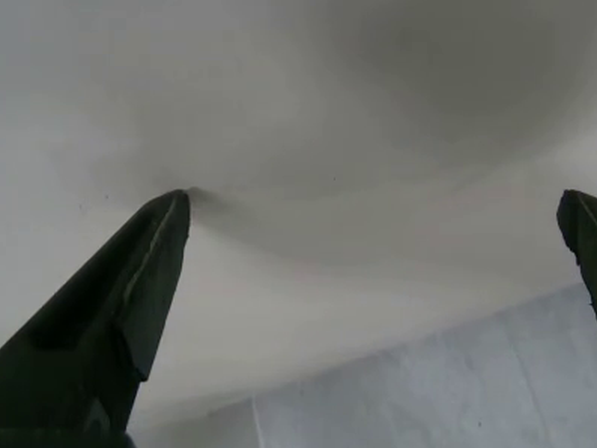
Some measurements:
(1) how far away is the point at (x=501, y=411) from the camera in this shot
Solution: 62.5 cm.
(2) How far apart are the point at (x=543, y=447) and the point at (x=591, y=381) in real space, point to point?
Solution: 10.3 cm.
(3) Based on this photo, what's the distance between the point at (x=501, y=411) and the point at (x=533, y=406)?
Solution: 4.3 cm.
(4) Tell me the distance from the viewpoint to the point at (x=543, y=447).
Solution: 58.3 cm.
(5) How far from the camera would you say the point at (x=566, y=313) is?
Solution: 58.1 cm.
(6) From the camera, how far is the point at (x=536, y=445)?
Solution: 58.9 cm.
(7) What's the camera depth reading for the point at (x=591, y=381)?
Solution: 55.2 cm.
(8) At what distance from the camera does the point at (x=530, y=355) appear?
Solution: 60.7 cm.
